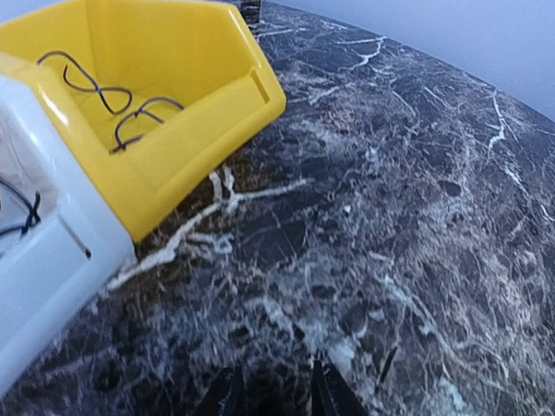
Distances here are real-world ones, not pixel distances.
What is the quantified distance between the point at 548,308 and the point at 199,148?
198mm

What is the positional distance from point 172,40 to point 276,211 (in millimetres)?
123

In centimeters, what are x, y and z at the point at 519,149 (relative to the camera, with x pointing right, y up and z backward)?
(22.3, 5.2, -24.9)

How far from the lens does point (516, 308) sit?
135mm

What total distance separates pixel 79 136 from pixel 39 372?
0.292ft

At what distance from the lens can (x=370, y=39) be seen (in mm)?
403

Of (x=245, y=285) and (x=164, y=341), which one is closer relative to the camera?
(x=164, y=341)

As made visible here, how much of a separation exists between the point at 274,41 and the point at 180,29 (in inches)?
7.74

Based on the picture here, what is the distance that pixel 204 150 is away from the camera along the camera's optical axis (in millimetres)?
138

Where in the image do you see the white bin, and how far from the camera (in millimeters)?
(35, 270), 81 millimeters

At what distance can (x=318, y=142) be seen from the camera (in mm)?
210

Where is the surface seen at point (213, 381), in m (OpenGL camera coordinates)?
(-0.022, -0.060, -0.105)

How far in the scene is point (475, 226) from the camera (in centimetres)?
17.3

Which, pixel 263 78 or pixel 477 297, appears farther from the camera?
pixel 263 78

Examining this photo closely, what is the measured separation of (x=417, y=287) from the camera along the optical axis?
0.461ft

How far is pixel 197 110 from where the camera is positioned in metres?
0.140

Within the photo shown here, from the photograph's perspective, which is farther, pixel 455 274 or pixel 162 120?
pixel 162 120

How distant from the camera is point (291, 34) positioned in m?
0.369
